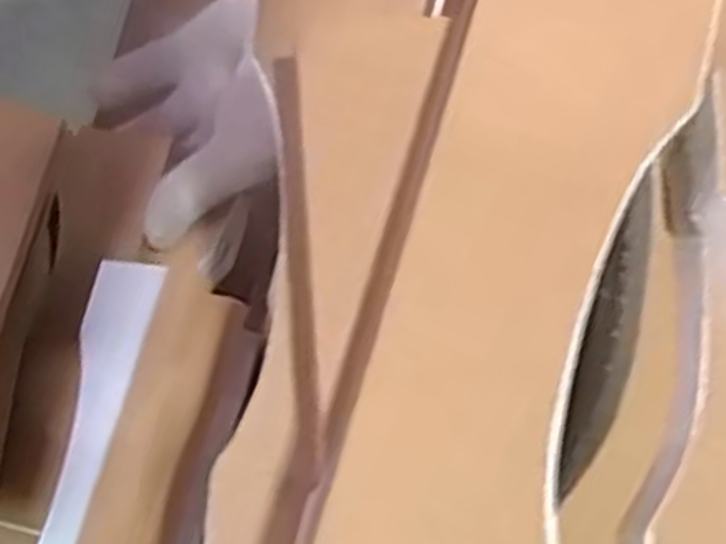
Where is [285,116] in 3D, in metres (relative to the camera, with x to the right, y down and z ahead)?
(-0.024, -0.045, 0.296)

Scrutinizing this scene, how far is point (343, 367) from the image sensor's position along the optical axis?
24.6cm

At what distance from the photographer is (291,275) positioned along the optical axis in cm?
28.0

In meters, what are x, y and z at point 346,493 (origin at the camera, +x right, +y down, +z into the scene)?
(-0.004, 0.046, 0.210)

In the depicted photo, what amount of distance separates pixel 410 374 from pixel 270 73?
0.12 meters

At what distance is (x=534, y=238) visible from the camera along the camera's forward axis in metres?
0.24

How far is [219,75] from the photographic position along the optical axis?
45.3 centimetres

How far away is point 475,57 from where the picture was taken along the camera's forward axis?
250 mm

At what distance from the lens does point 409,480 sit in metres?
0.21

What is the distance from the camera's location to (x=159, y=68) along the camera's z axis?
0.48 meters

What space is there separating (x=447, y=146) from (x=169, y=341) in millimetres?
200

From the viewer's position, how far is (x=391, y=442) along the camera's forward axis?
214 mm

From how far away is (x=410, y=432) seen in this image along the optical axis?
0.21m

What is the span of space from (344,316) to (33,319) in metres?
0.23

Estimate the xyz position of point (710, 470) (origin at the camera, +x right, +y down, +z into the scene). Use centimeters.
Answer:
(7.9, 4.7, 26.2)

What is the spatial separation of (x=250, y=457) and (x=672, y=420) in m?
0.10
